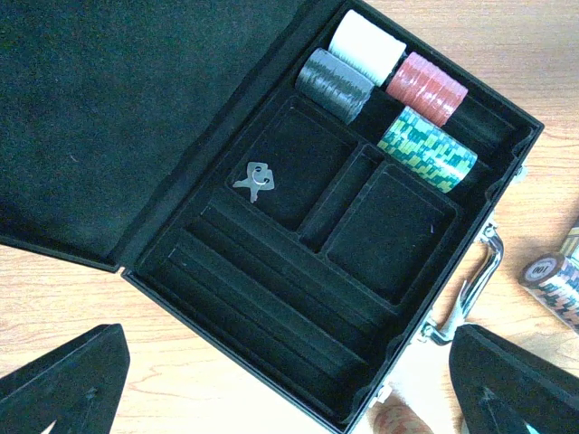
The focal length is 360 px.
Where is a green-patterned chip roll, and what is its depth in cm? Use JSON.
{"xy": [412, 140], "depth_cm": 26.7}
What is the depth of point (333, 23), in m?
0.293
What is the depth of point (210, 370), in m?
0.283
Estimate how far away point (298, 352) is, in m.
0.274
